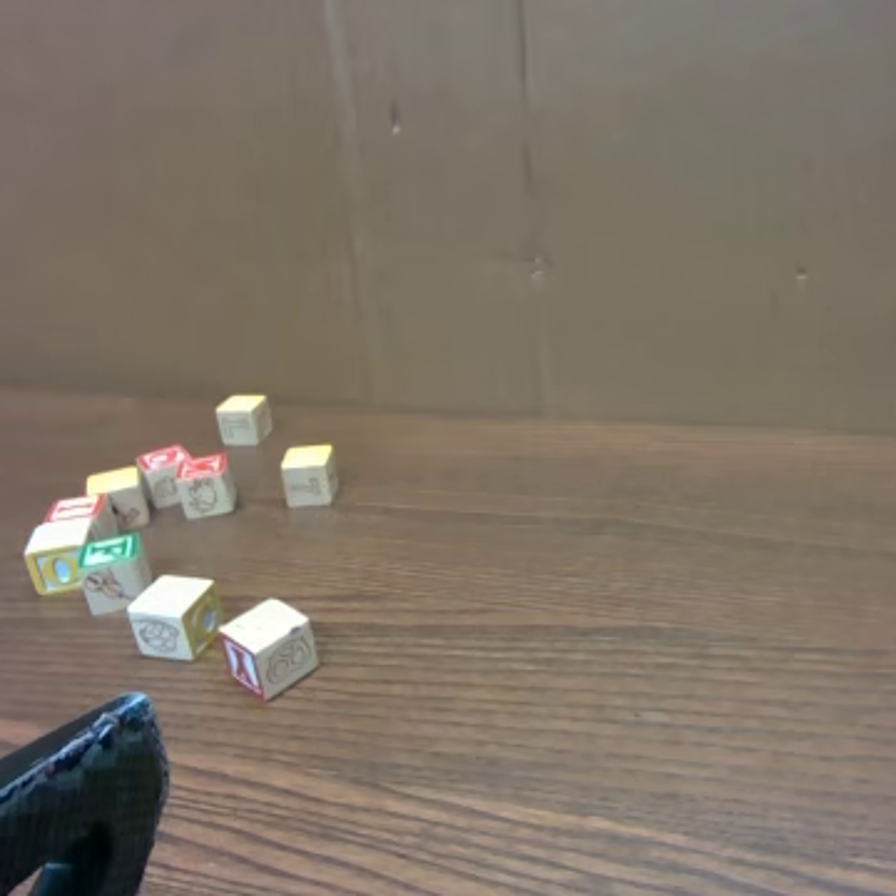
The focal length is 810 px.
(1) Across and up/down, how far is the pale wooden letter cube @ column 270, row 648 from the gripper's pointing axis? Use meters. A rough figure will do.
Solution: left 0.13 m / down 0.16 m
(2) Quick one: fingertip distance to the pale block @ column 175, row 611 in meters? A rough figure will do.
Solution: 0.35 m
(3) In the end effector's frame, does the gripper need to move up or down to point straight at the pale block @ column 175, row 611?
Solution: down
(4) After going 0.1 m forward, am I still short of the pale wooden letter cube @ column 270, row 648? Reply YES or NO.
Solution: YES
